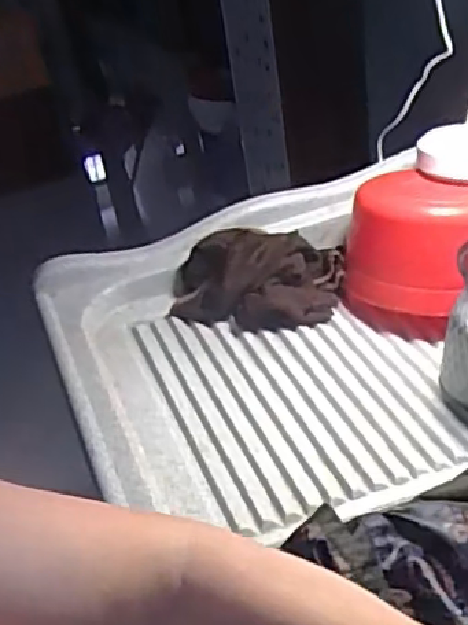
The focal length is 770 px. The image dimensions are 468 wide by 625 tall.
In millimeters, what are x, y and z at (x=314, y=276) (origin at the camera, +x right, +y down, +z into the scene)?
(85, -36, 801)

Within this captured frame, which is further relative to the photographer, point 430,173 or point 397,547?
point 430,173

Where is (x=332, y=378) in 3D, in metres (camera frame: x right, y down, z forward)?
(0.091, 0.061, 0.698)

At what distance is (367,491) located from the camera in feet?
1.889

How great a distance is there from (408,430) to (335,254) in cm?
23.1

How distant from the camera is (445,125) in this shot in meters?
0.876

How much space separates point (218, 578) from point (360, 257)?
1.475 feet

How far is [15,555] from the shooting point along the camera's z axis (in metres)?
0.314

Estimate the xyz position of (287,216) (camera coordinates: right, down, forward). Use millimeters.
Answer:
(60, -104, 851)

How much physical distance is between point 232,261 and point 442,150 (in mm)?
316

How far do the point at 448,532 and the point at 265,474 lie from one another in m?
0.157

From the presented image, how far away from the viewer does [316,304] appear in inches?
30.63

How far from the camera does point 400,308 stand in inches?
28.89

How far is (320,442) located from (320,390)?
6.5cm

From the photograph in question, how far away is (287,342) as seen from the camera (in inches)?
29.63

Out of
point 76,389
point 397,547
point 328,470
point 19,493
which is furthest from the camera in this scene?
point 76,389

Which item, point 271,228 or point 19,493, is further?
point 271,228

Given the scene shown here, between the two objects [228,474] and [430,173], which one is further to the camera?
[430,173]

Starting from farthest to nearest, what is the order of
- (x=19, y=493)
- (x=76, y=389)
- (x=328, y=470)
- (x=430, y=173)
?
(x=430, y=173), (x=76, y=389), (x=328, y=470), (x=19, y=493)

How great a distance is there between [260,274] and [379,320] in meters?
0.127

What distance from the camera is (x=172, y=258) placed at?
825 mm

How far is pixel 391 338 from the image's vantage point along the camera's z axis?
74.5 cm

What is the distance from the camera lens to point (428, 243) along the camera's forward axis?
69.0cm
